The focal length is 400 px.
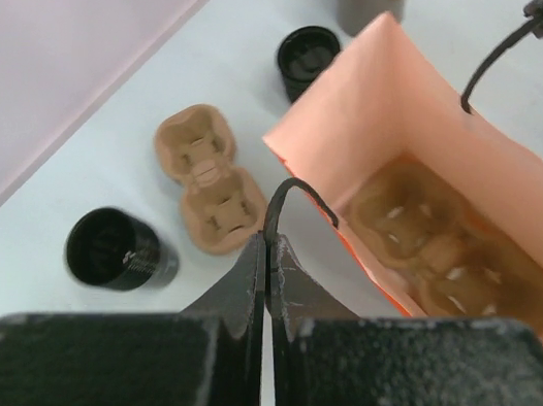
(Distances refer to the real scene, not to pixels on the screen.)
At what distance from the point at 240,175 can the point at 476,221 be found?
0.282 metres

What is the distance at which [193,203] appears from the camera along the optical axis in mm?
536

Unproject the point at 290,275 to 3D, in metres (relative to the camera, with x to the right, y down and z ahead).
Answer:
(0.005, 0.018, 0.100)

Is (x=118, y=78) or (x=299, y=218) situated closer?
(x=299, y=218)

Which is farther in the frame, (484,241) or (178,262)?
(178,262)

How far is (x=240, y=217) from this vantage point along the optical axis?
55.2 cm

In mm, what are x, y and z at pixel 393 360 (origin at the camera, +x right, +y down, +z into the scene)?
(10, 12, 32)

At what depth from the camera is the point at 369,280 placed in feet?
1.691

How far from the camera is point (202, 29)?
0.695 meters

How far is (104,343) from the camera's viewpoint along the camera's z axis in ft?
0.108

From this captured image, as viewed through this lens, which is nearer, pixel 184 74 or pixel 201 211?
pixel 201 211

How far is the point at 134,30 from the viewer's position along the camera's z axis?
26.52 inches

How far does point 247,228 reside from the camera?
0.507 metres

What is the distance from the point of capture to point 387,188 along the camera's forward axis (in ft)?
1.418

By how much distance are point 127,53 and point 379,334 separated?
0.758 metres
